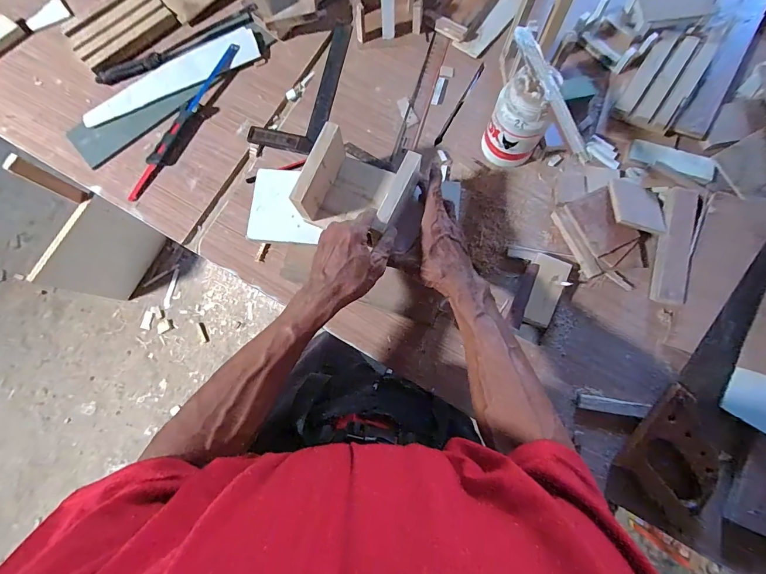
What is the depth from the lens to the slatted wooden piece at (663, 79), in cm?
57.7
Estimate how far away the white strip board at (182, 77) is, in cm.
60.5
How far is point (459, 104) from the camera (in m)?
0.593
